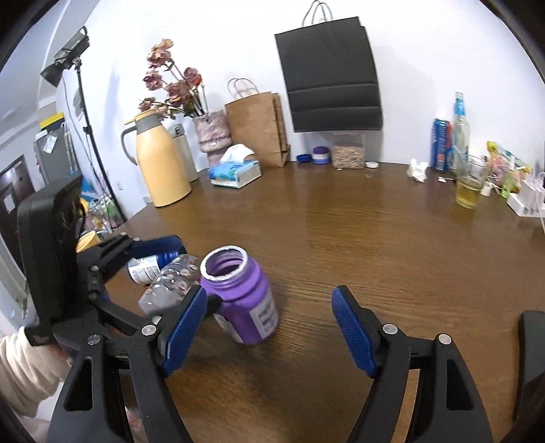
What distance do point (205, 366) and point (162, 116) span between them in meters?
0.777

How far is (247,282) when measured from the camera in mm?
167

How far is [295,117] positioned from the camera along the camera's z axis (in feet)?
1.733

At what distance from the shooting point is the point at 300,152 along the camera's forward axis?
28.02 inches

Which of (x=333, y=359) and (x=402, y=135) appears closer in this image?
(x=333, y=359)

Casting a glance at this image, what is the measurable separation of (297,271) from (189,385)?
200 mm

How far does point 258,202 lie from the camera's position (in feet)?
1.589

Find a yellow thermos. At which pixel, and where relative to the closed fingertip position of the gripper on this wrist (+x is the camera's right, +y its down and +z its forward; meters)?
(160,164), offset (-0.325, -0.236, 0.412)

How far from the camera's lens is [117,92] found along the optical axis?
0.855 metres

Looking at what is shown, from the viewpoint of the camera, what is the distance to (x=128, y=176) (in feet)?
4.246

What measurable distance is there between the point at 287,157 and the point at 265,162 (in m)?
0.086

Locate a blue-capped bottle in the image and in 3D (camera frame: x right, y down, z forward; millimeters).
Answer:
(153, 264), at (-171, 49, 273)

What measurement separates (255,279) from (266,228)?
221 mm

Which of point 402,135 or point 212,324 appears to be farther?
point 402,135

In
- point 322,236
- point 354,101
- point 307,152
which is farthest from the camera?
point 307,152

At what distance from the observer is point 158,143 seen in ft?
1.697

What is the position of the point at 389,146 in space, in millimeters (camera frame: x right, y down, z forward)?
(384, -270, 550)

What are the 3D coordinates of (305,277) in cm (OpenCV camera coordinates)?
(4.7, 6.2, 27.0)

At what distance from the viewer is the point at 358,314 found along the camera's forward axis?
0.086m
